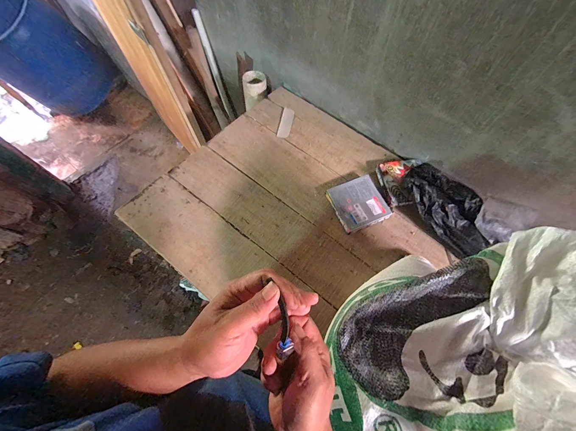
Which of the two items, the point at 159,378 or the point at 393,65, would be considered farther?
the point at 393,65

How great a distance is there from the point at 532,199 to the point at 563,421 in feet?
1.90

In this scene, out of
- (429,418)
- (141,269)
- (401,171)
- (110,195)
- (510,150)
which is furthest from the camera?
(110,195)

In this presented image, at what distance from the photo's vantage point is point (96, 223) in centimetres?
171.7

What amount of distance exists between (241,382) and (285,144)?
2.132ft

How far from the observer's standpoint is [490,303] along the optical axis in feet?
1.17

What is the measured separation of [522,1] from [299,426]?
705mm

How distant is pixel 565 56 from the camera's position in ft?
1.46

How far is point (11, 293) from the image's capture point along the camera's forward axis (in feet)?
4.61

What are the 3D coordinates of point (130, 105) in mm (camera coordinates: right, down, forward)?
(-1252, -878, 2062)

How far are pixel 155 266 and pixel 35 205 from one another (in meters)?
0.82

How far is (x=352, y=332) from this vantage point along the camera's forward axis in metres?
0.40

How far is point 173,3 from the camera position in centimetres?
101.1

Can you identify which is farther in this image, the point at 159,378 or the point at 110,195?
the point at 110,195

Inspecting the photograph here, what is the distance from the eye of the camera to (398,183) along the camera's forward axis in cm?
75.8

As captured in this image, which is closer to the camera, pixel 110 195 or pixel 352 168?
pixel 352 168

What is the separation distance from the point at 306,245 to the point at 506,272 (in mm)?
419

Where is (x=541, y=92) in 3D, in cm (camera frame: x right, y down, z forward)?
(48.8, -23.8, 49.9)

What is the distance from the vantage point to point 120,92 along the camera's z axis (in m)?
2.08

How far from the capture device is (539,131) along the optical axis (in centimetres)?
55.0

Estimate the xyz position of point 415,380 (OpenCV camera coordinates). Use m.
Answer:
(0.181, 0.234, 0.367)

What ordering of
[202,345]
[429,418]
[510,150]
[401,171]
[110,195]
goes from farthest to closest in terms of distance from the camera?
[110,195] > [401,171] > [510,150] > [429,418] > [202,345]

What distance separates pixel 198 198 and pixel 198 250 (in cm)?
15.3
